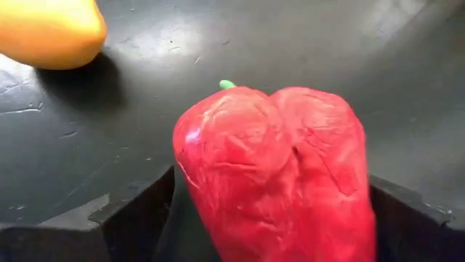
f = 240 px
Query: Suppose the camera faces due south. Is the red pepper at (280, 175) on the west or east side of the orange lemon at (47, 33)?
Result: west
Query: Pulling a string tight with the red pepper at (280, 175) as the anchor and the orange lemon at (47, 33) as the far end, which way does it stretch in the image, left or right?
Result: left
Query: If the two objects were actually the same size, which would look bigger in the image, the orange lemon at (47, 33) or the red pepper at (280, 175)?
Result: the red pepper
